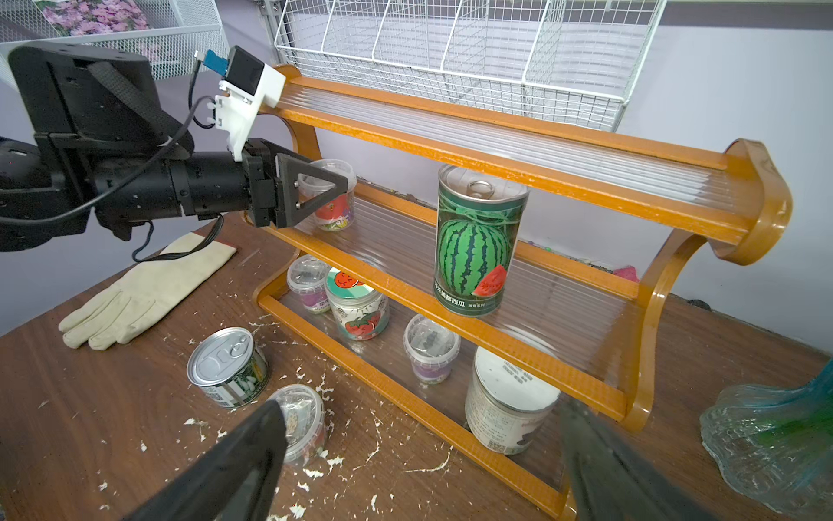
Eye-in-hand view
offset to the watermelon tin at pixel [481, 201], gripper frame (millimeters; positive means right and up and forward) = 44, 25, 141
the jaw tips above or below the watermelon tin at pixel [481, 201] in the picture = below
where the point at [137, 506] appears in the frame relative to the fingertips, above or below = below
